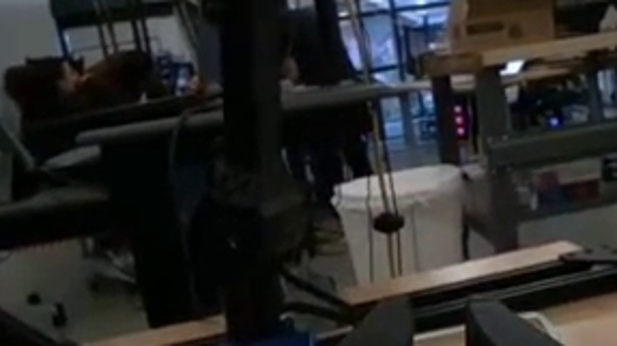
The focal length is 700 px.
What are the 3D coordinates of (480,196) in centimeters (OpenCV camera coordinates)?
(59.6, 8.3, 237.7)

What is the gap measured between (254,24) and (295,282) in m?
0.25

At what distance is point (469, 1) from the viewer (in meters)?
2.19

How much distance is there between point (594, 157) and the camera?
7.773 ft

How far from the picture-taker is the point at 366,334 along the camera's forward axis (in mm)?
91

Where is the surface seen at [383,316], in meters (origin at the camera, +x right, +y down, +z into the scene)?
(0.011, 0.020, 0.096)

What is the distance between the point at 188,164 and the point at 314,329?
1.313 ft

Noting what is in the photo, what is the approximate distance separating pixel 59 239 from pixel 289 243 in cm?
52.3

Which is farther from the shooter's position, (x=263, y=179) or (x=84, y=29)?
(x=84, y=29)

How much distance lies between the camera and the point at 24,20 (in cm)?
515.6

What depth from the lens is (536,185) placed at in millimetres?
2475

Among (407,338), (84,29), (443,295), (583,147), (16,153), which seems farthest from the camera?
(84,29)

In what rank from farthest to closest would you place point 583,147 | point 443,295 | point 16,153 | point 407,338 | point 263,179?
point 583,147
point 16,153
point 443,295
point 263,179
point 407,338

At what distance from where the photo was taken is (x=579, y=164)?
8.444 feet

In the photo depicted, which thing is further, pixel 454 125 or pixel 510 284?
pixel 454 125

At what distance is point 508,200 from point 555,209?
0.700 feet

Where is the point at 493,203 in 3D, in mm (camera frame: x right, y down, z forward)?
(618, 101, 2293)

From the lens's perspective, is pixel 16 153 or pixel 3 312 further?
pixel 16 153

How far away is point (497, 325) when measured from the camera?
91mm

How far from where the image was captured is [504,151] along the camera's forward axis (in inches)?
90.10

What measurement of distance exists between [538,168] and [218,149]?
1.93 meters

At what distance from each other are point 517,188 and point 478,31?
1.819 ft

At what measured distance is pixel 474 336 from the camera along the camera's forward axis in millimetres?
93
